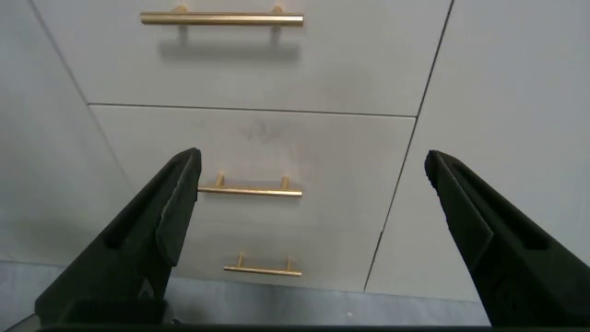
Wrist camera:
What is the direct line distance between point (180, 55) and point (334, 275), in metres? 0.473
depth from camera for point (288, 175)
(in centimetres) 40.5
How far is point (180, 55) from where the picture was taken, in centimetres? 29.9
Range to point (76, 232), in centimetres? 57.5
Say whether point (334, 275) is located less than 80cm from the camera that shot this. Yep
